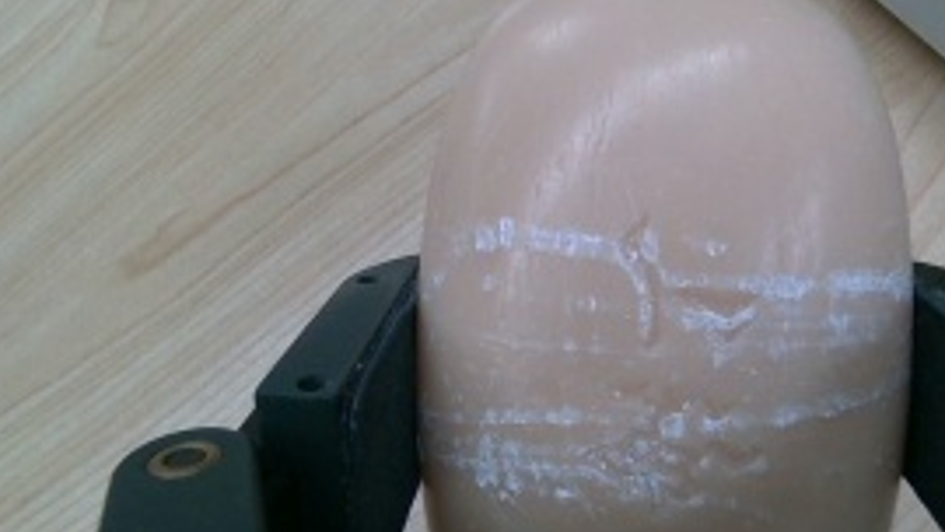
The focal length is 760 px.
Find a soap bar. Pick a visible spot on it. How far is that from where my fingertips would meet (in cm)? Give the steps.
Where the fingertips would meet: at (645, 314), depth ≈ 11.2 cm
Soap bar: at (666, 278), depth ≈ 6.9 cm
Forward = object depth − fingertip depth = 6.9 − 11.2 = -4.3 cm
Right of the fingertips ≈ -0.2 cm
Down from the fingertips ≈ -0.4 cm
Distance = √(forward² + right² + down²) = √((-4.3)² + (-0.2)² + (-0.4)²) = 4.3 cm
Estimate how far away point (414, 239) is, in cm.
18.3
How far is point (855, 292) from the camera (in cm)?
7.2
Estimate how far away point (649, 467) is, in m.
0.070
